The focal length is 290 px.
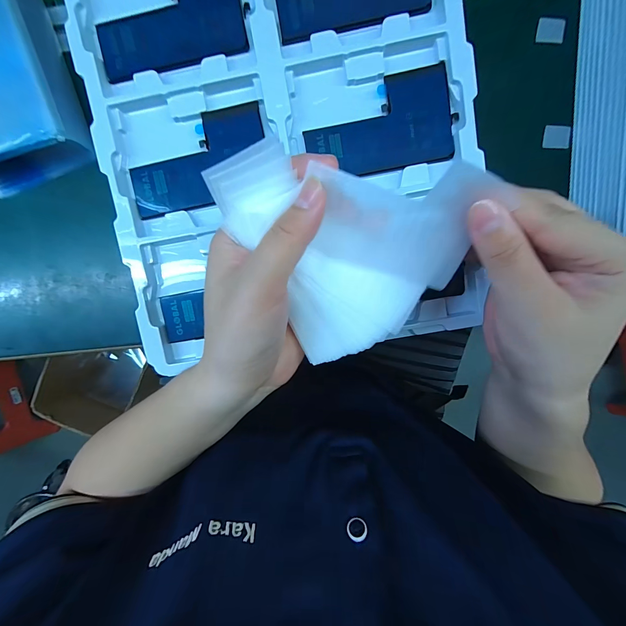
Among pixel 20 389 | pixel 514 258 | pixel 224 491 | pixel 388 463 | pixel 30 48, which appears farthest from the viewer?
pixel 20 389

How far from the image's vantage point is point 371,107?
21.4 centimetres

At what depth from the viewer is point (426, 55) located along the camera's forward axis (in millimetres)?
207

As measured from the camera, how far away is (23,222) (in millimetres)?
303

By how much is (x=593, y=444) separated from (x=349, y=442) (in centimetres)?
206.2

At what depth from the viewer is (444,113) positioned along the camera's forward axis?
211mm

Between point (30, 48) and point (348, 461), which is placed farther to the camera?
point (30, 48)

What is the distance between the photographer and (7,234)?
11.96 inches

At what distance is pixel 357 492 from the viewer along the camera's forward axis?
0.608ft

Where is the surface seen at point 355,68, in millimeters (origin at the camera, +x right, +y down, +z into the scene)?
(31, -179, 209)

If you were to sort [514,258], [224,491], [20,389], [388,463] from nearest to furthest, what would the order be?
[514,258] → [224,491] → [388,463] → [20,389]

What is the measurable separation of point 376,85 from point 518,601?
1.057 ft

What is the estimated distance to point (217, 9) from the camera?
20.8 cm

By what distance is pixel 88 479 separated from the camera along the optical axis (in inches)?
9.07

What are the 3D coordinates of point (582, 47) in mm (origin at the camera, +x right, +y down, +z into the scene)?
(247, -244, 263)

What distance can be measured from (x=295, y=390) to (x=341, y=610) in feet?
0.605

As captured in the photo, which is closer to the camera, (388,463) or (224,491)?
(224,491)

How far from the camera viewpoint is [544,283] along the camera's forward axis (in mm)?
135

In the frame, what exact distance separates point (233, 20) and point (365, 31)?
9.7 centimetres

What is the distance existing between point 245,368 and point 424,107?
224 millimetres

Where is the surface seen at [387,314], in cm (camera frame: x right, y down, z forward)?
(4.3, 0.1, 16.6)

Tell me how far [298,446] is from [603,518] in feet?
0.760

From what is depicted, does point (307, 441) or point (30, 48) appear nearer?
point (307, 441)
